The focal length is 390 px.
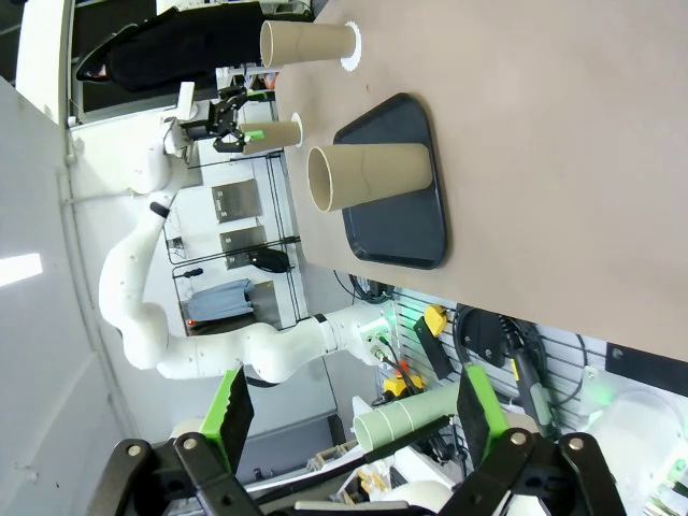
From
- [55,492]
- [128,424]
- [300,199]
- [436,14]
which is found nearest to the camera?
[436,14]

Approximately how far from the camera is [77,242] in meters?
3.49

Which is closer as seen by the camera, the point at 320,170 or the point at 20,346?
the point at 320,170

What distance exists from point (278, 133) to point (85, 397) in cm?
334.5

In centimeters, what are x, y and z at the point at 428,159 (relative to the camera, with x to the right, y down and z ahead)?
(11.2, -14.7, 51.2)

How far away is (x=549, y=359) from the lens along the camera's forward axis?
56.9 cm

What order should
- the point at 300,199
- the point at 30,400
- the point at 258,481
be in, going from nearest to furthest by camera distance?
the point at 300,199 < the point at 30,400 < the point at 258,481

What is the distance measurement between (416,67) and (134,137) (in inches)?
169.04

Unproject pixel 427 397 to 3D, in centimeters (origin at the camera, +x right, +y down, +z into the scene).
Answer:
(17.0, 27.3, 78.1)

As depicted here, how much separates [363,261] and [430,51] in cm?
45.4

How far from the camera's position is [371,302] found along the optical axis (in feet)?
3.52

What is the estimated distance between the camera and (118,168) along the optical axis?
3.75 meters

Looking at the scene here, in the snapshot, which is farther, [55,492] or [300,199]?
[55,492]

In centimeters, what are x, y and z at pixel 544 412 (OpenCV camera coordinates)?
(32.0, 23.4, 54.6)

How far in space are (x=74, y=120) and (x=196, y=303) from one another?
8.621ft

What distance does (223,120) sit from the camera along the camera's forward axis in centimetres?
70.6

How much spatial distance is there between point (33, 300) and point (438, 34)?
10.713 feet

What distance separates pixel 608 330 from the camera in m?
0.31

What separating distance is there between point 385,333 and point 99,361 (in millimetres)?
3826

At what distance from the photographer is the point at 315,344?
3.323ft

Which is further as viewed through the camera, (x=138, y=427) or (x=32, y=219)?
(x=138, y=427)

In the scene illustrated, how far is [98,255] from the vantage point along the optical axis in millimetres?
3719

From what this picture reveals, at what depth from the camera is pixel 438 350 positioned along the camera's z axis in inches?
34.02
